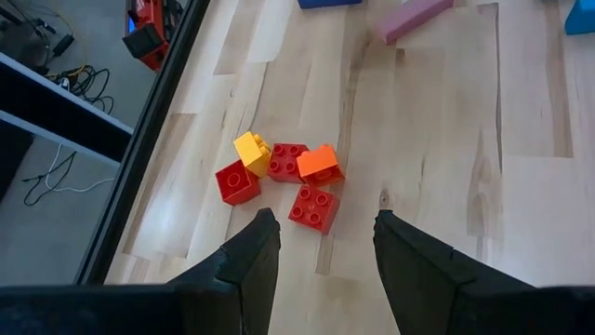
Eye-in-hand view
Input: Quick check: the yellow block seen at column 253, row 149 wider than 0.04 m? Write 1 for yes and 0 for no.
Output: 0
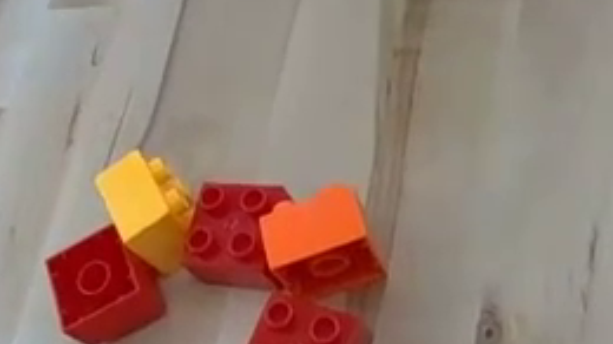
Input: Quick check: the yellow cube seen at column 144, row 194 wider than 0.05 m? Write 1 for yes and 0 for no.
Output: 0
